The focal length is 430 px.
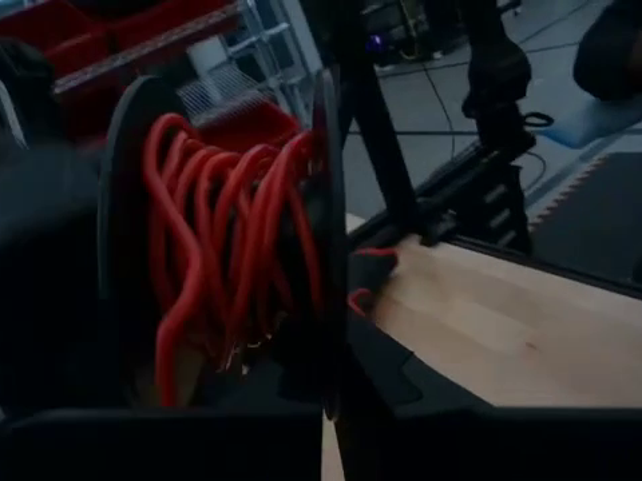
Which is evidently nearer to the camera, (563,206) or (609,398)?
(609,398)

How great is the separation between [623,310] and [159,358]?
1.397 feet

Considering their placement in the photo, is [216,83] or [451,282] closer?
[451,282]

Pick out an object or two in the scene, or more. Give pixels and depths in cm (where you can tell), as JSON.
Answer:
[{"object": "cords", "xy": [224, 241]}, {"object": "bare wooden table", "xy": [531, 321], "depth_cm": 42.4}]

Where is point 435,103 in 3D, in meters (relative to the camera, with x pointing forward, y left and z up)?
(3.724, -0.957, 1.155)

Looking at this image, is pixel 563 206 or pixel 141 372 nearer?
pixel 141 372

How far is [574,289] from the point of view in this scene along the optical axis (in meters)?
0.44

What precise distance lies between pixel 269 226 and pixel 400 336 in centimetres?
40.4

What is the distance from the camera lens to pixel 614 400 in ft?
1.08

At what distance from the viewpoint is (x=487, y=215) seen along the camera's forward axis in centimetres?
70.4

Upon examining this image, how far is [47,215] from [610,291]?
1.515 ft

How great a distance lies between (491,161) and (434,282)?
27.8 centimetres

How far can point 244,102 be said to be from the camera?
1992 mm

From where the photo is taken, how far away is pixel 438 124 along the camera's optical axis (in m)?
3.28

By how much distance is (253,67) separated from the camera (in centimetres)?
226.1

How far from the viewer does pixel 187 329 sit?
0.317 feet

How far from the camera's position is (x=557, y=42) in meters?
3.77

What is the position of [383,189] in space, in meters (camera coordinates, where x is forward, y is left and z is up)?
(0.624, -0.087, 0.073)
